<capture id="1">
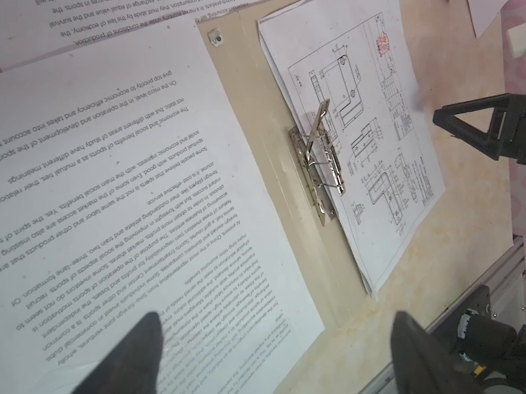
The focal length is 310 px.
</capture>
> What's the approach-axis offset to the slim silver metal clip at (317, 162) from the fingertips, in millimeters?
206 millimetres
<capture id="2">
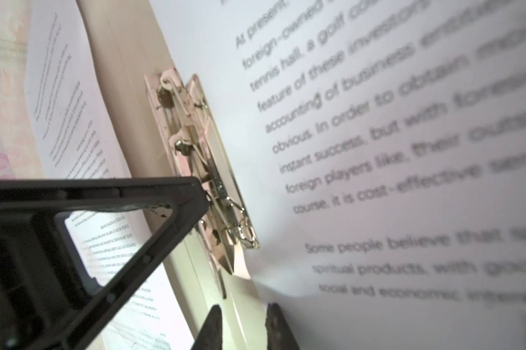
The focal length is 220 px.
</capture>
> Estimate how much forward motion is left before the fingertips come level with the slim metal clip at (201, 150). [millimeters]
30 millimetres
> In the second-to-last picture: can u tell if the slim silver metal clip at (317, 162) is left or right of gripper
right
